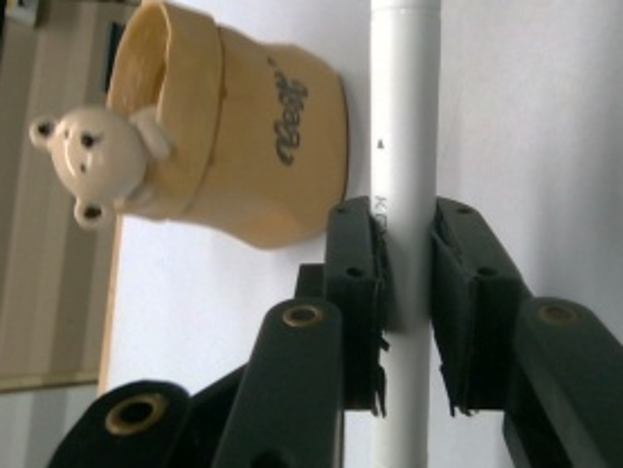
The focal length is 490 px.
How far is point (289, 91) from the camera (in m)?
0.18
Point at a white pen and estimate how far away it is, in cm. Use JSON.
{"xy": [403, 111], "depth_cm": 8.4}
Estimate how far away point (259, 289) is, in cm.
24.0
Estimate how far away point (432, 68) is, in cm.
8.4
